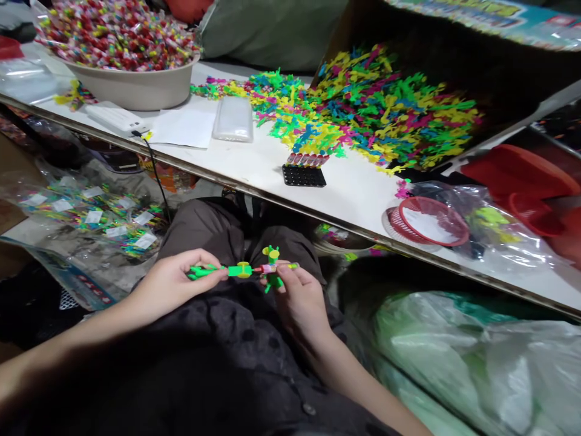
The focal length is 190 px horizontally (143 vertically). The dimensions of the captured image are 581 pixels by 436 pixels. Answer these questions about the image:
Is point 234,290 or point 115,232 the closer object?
point 234,290

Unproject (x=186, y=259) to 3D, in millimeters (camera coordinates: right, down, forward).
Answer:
(-113, 60, 187)

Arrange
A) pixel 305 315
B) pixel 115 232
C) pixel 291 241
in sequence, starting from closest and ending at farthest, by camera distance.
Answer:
pixel 305 315 → pixel 291 241 → pixel 115 232

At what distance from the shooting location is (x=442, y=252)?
489 mm

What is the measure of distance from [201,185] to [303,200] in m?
0.778

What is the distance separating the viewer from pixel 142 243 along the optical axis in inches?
24.27

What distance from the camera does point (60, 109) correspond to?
0.339 metres

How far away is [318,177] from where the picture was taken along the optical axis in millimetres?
480

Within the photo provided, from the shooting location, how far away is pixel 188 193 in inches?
37.60

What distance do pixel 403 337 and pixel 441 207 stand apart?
39.6 cm

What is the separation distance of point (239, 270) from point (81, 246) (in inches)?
38.70

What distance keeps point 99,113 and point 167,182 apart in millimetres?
547

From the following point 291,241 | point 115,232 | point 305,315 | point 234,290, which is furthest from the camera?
point 115,232

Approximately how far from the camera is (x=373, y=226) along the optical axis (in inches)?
18.19

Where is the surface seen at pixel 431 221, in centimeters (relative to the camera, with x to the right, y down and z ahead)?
(29.8, 1.1, 51.1)

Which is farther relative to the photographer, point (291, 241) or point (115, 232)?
point (115, 232)

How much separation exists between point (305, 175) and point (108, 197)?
32.12 inches

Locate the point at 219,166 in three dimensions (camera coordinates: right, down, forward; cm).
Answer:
(-16.0, -15.4, 40.4)

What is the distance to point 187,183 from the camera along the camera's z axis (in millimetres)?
907

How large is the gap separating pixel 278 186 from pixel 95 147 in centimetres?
94.8

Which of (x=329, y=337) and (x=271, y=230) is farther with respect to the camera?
(x=271, y=230)

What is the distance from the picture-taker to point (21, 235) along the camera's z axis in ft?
1.857

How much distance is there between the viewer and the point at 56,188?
59.0 cm
